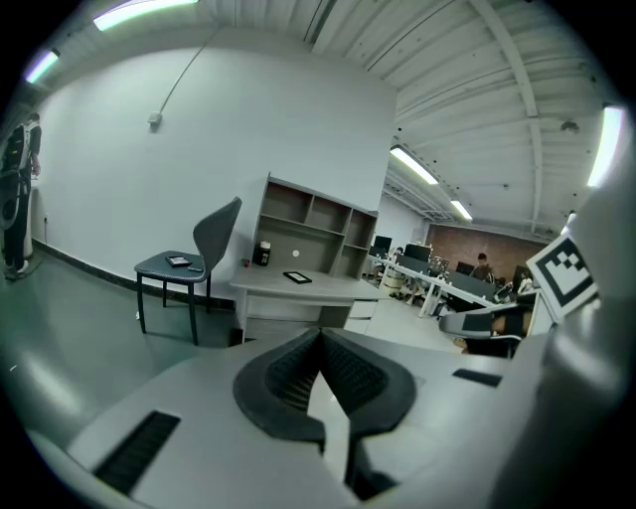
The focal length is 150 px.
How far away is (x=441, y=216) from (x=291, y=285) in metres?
6.266

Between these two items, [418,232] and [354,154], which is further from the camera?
[418,232]

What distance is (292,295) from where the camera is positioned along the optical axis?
0.725 metres

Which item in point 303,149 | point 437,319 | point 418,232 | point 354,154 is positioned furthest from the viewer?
point 418,232

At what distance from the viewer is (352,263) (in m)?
1.338

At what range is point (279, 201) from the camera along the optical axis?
100.4 cm

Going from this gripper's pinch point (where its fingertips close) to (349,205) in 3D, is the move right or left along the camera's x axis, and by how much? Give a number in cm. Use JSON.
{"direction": "right", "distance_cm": 22.7}

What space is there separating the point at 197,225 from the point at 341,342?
64.7 centimetres

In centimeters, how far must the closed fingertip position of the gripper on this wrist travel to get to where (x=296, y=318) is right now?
119.9

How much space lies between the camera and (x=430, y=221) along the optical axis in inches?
201.24

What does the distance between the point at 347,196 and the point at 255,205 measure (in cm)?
71.8

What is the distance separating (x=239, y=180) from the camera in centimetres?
88.2

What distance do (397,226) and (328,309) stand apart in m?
4.749

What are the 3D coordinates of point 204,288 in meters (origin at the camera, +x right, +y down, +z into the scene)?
(-0.832, 0.250, 0.943)

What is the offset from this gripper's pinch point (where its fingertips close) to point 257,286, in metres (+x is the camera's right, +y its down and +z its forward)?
(-0.284, 0.095, 0.555)

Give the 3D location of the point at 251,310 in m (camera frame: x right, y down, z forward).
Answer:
(-0.497, 0.426, 1.055)

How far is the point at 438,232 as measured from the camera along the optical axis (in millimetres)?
4881

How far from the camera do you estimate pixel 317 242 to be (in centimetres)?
117.5

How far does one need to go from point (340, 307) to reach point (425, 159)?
3253mm

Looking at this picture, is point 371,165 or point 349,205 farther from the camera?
point 371,165

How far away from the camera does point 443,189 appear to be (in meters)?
2.824

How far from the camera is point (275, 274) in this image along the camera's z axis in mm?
887

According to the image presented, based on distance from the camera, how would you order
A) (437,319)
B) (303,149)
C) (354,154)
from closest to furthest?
(303,149)
(354,154)
(437,319)

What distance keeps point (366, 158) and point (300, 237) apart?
0.910 meters

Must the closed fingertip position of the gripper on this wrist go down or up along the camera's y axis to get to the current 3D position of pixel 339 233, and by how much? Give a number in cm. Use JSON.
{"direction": "up", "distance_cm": 21.3}

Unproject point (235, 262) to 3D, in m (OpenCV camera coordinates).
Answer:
(-0.585, 0.058, 0.992)

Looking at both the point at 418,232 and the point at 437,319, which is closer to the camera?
the point at 437,319
